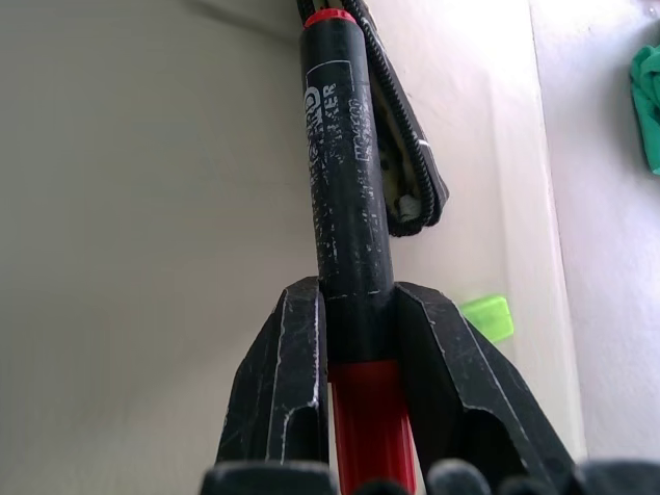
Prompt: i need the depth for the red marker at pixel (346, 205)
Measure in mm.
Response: Close to 95mm.

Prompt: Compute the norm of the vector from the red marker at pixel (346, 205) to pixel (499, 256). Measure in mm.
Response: Around 202mm.

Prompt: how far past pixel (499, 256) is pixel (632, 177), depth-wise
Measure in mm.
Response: Just about 83mm.

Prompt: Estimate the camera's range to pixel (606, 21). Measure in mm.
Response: Somewhere near 380mm.

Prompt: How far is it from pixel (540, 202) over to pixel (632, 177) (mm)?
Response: Approximately 124mm.

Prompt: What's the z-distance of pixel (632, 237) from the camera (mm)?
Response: Roughly 330mm.

